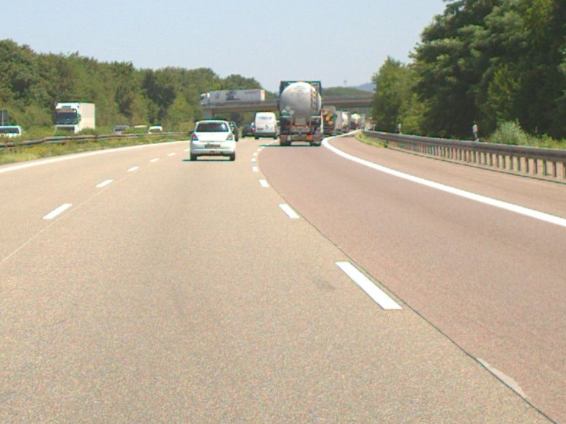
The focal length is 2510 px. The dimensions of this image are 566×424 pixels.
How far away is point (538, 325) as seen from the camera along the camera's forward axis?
18392mm

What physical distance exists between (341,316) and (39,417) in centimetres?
668

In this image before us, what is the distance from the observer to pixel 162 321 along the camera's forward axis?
735 inches

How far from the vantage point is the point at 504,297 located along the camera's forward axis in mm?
21321

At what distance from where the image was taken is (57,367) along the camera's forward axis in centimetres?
1525

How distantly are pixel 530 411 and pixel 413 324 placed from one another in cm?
531

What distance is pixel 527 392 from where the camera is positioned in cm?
1408

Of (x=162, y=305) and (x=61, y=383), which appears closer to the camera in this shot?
(x=61, y=383)

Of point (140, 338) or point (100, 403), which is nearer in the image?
point (100, 403)

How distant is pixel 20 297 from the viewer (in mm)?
20754

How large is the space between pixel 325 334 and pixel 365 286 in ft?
16.0

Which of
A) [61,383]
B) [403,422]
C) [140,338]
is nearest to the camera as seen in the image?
[403,422]

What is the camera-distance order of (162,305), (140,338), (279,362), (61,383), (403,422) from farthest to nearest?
(162,305), (140,338), (279,362), (61,383), (403,422)

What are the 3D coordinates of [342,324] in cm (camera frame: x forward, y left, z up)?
(1838, -43, -82)

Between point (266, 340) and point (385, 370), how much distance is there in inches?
84.0

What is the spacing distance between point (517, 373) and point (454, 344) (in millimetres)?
1876

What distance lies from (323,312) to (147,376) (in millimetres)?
4957

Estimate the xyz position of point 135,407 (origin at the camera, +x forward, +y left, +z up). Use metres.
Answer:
(13.19, 0.78, -1.02)

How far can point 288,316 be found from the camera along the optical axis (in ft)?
62.9

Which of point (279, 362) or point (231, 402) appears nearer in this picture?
point (231, 402)

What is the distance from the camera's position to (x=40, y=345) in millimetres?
16672

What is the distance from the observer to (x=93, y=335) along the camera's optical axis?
17466mm

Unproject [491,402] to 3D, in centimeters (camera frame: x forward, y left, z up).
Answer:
(1349, -111, -101)
